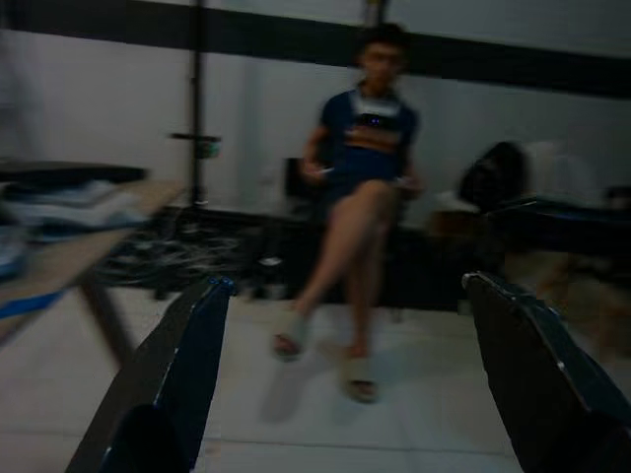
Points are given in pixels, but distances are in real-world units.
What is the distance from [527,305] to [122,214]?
1.799 ft

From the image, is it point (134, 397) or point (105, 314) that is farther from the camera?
point (105, 314)

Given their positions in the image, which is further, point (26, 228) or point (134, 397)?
point (26, 228)

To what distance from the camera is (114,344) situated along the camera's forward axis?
0.74m

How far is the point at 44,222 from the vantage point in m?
0.47

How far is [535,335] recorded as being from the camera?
0.08 m

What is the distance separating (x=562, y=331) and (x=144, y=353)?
3.18 inches

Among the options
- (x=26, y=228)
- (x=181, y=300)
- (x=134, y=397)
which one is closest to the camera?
(x=134, y=397)

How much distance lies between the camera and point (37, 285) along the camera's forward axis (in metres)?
0.37

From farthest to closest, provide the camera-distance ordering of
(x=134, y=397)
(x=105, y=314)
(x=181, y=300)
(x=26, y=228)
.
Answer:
(x=105, y=314) > (x=26, y=228) > (x=181, y=300) > (x=134, y=397)

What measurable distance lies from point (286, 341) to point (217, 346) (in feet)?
3.09

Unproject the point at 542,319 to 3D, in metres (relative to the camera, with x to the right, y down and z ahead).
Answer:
(0.046, 0.018, 0.081)

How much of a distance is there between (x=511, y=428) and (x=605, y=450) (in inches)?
0.89

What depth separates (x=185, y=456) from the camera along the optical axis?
0.07 m

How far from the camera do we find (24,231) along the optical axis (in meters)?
0.43

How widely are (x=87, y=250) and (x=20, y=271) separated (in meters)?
0.08

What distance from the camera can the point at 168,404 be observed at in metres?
0.07

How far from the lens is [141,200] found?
1.959 ft

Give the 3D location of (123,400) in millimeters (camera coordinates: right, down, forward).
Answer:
(-32, 28, 66)

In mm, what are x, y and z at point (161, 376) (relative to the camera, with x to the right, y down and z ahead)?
(-27, 25, 68)

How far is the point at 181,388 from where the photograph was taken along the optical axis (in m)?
0.07

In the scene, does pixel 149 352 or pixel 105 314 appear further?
pixel 105 314
